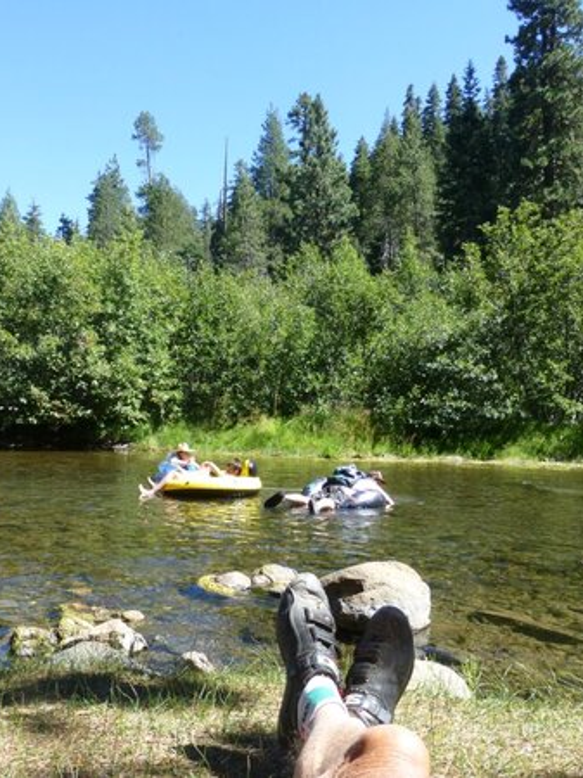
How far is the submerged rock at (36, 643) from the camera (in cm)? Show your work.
Opposite edges: (8, 640), (58, 642)
True size ≈ 41.5 cm
Size in the image = √((58 − 8)² + (642 − 640)²) = 50 px
Focal length ≈ 810 px
Distance = focal length × true size ÷ size in the image = 810 × 41.5 ÷ 50 = 672.3 cm
